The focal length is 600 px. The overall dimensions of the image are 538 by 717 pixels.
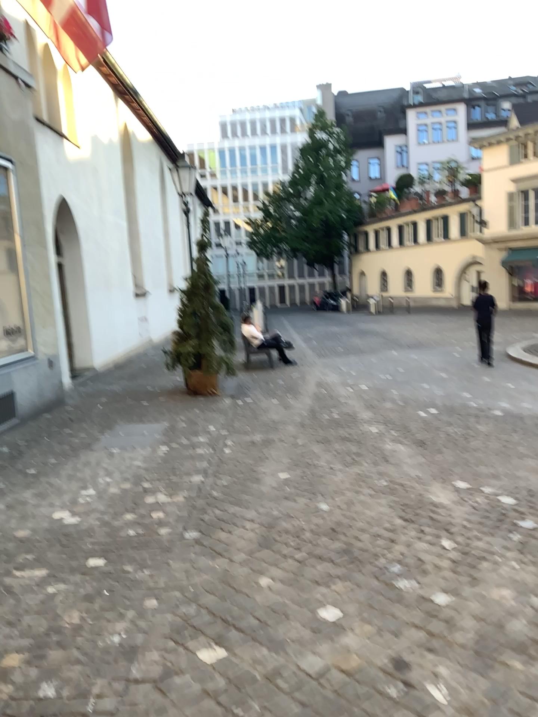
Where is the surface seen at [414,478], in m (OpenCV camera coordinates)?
(1.18, 1.03, 4.79)

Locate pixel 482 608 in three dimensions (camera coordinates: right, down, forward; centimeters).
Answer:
(99, 119, 276)

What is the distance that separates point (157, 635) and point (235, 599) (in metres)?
0.47

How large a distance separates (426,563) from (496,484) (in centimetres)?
149

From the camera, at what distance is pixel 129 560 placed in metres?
3.62

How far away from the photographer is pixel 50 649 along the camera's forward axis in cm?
265

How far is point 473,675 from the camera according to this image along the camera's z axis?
2.27 metres

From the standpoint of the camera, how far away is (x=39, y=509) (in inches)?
185

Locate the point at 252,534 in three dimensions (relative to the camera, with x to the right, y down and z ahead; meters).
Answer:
(-0.10, 1.21, 3.93)

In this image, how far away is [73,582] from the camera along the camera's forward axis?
335cm

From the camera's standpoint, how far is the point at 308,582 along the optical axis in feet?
10.4

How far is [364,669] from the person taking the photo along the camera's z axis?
236cm

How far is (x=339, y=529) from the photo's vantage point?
3904 mm

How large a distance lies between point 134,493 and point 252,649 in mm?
2636

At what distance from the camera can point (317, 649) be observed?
2527mm
